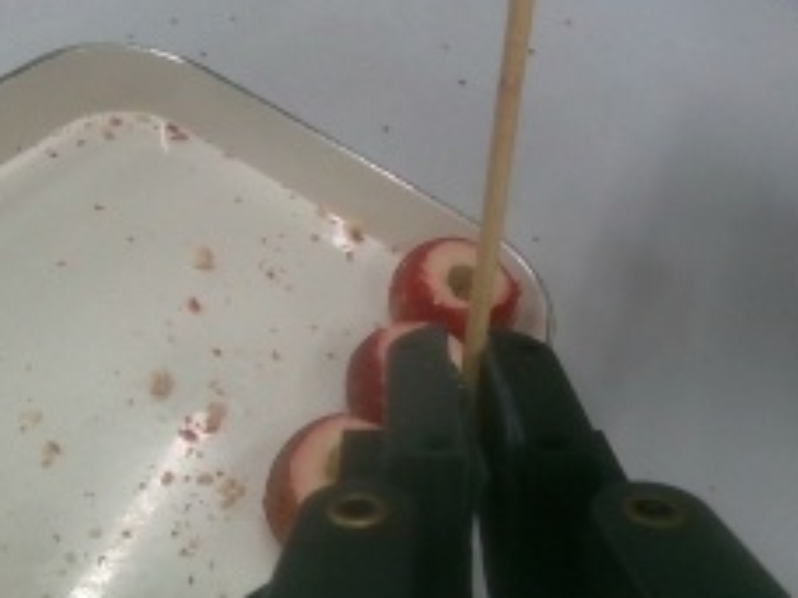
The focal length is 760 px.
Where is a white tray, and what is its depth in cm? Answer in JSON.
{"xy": [8, 333], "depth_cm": 16.3}
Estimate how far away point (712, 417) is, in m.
0.21
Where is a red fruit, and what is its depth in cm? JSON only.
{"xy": [302, 470], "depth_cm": 14.2}
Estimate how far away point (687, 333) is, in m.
0.23
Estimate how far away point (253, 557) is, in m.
0.15
